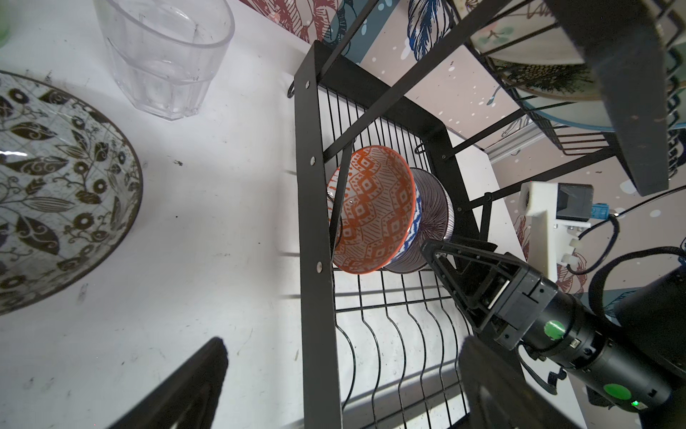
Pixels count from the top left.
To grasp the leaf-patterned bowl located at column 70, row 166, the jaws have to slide left.
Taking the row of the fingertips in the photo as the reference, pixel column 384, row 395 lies below it.
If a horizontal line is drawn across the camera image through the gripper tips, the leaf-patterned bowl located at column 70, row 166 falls above it.
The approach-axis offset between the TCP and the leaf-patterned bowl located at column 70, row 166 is 9 cm.
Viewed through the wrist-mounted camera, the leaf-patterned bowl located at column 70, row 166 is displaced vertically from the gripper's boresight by 4 cm up.
